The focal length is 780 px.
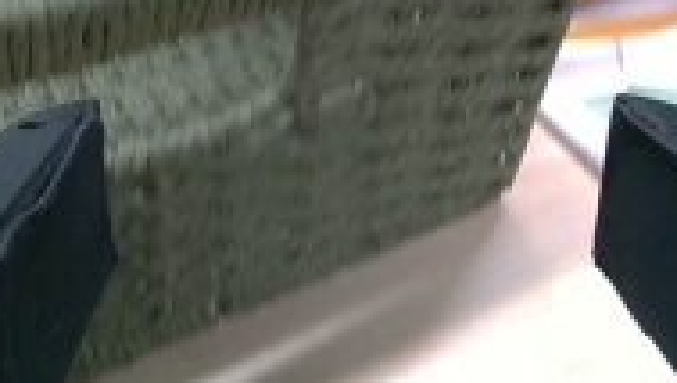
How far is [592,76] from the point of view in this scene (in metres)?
0.319

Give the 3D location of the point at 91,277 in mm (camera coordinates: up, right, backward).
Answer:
(-10, -29, -92)

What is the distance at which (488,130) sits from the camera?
0.230 m

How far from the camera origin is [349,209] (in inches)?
8.71

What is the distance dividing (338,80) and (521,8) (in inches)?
2.11

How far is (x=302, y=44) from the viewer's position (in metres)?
0.167

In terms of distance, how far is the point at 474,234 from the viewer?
26.2cm

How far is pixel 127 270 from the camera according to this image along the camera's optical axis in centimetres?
18.7

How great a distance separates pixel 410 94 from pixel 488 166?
56 millimetres

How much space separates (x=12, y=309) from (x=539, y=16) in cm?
16.7

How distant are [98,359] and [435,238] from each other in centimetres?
11.2

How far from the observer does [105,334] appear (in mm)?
200

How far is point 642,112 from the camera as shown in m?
0.096

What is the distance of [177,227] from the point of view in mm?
187

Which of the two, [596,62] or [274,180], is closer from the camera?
[274,180]

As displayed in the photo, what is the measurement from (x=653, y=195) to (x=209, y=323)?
0.154m

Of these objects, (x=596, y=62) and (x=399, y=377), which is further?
(x=596, y=62)

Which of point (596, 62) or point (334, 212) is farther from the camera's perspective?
point (596, 62)

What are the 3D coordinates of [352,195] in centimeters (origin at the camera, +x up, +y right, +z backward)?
(-0.1, 0.3, -21.7)

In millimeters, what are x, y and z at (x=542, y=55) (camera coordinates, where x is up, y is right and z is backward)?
(38, 56, -217)

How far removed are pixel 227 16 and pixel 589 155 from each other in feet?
0.608
